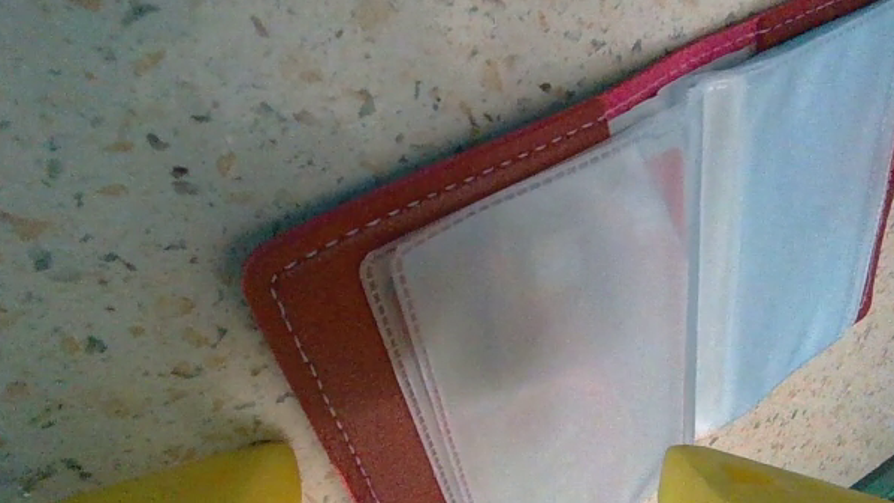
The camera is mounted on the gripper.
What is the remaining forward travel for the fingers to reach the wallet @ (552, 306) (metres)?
0.015 m
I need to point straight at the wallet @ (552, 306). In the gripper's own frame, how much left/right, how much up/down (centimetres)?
1.2 cm right, then 2.2 cm up
